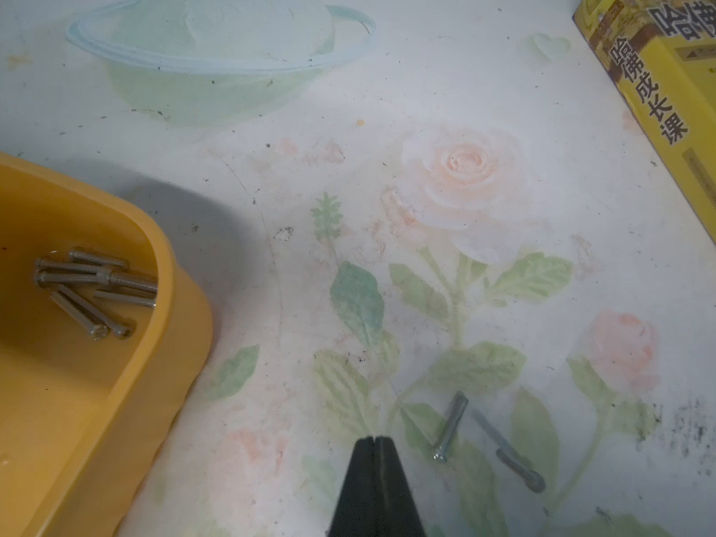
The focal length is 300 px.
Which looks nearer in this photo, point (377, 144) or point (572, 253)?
point (572, 253)

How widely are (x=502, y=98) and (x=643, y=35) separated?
0.108 meters

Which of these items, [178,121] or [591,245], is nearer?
[591,245]

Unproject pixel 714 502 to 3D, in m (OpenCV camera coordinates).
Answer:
(0.186, 0.114, 0.146)

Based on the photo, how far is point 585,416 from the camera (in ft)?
0.533

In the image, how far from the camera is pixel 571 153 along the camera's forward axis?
23.4 centimetres

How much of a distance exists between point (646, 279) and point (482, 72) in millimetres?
201

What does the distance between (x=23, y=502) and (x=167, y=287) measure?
138mm

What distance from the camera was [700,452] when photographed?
0.508ft

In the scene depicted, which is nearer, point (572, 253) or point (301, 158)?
point (572, 253)

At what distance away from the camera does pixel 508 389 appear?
0.554 ft

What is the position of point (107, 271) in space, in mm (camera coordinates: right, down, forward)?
(-153, 2, 189)

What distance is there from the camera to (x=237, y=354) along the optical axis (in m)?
0.178

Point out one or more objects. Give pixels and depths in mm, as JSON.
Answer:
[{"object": "dozen screws", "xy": [72, 279], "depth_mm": 189}]

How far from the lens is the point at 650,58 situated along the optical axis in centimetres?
22.9

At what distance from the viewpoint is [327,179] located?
22.7 centimetres

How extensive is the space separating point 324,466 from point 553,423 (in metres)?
0.128

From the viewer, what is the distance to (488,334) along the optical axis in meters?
0.181
